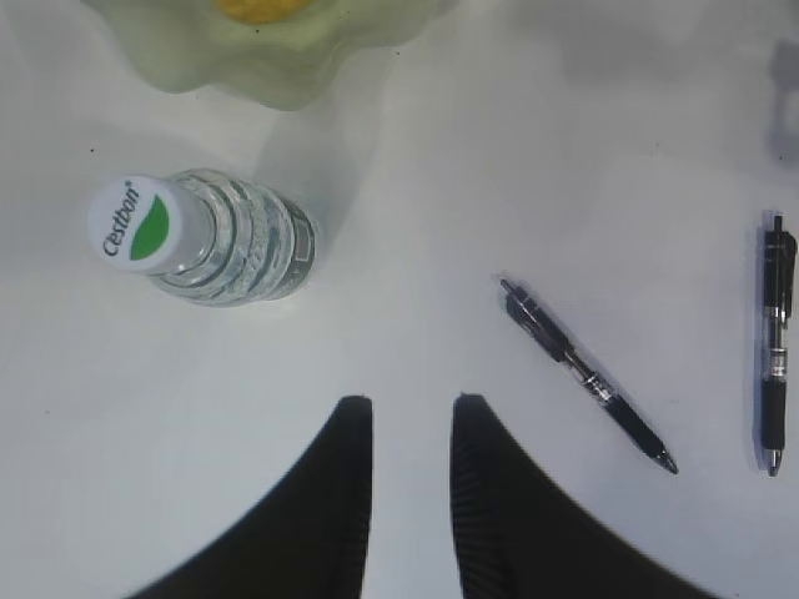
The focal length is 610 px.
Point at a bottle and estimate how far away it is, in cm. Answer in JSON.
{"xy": [215, 237], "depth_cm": 21.6}
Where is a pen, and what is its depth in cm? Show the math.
Pixel: (522, 308)
Endpoints: (507, 292), (677, 467)
Apparent span = sqrt((677 - 507)^2 + (467 - 292)^2) = 244 px
True span ≈ 13.9 cm
Distance = focal length * true span / apparent span = 610 * 13.9 / 244 = 34.8 cm
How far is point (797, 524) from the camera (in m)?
0.36
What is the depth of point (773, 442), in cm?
35.0
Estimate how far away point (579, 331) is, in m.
0.36
